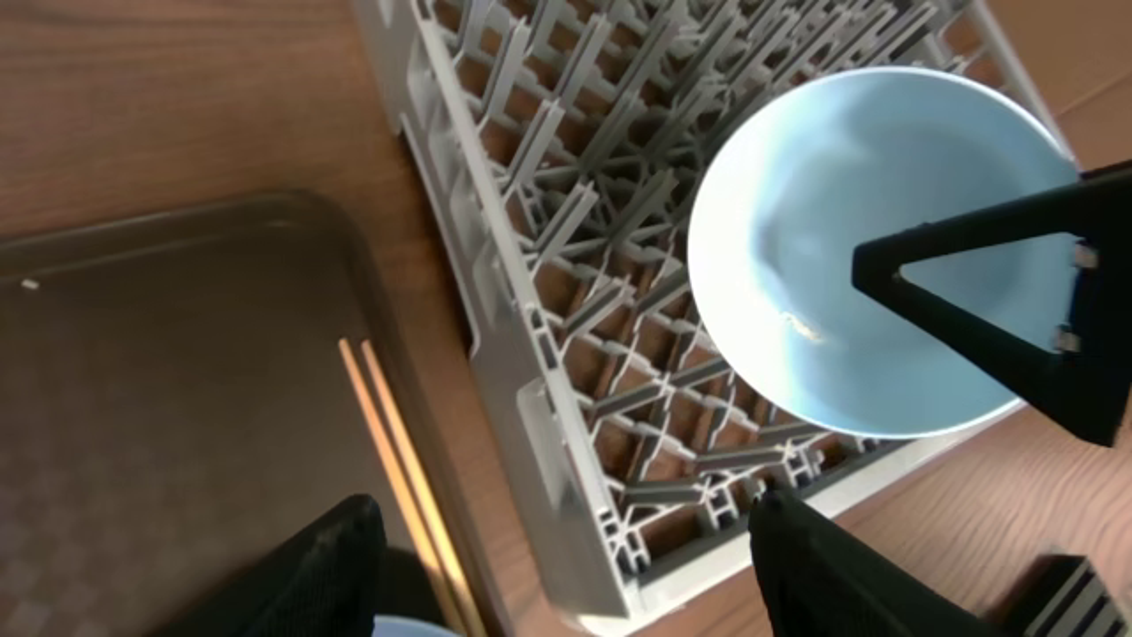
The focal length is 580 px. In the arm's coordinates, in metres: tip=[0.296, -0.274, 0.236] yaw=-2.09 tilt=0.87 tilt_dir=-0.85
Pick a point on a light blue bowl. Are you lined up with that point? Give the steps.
Light blue bowl: pixel (890, 147)
Where the gripper would land if lowered vertically: (408, 525)
Error right in the image: about 0.126 m
Error up in the image: about 0.123 m
Image right, in the arm's axes = (cos(yaw), sin(yaw)) = (cos(-2.09), sin(-2.09)) = (-0.496, -0.868)
Image up, in the arm's axes = (-sin(yaw), cos(yaw)) = (0.868, -0.496)
Move = error right * image right + error up * image up = 0.126 * (-0.496, -0.868) + 0.123 * (0.868, -0.496) = (0.044, -0.170) m
New position = tip + move = (0.296, -0.274) + (0.044, -0.170) = (0.340, -0.444) m
Distance to move = sqrt(0.044^2 + (-0.170)^2) = 0.176 m
Lined up (within 0.02 m)? 0.176 >= 0.02, so no
